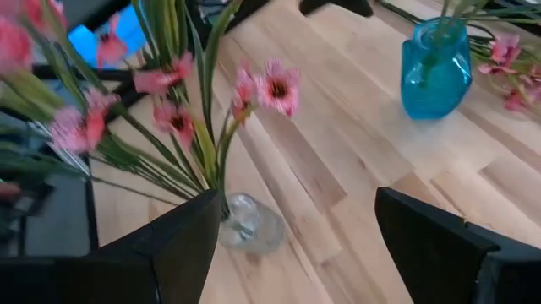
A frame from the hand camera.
(1) I need to center on the blue vase at (436, 68). Shift left or right?
Solution: Right.
(2) How far must you still advance to be level with the blue vase at (436, 68)? No need to be exact.
Solution: 8 inches.
